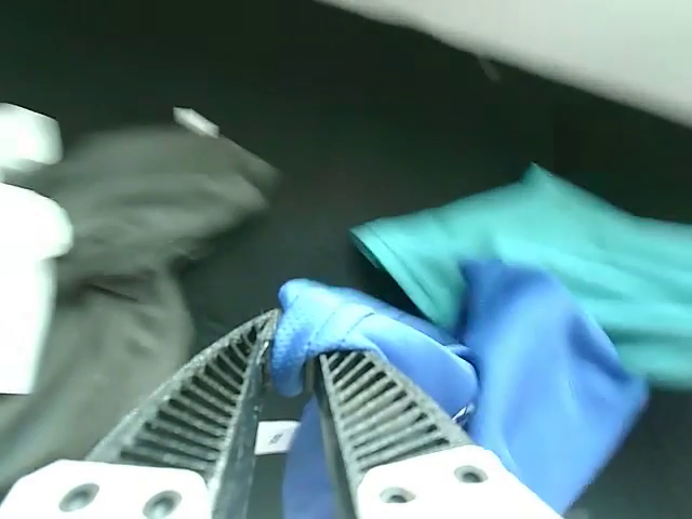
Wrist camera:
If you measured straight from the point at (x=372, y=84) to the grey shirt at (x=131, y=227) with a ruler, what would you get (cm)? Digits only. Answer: 23.8
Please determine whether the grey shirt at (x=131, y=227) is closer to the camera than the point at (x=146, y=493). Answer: No.
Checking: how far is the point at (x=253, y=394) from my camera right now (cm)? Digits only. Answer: 10.6
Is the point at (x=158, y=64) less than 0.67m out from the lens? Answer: Yes.
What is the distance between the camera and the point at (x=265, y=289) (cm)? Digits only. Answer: 34.3
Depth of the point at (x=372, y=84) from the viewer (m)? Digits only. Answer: 0.435
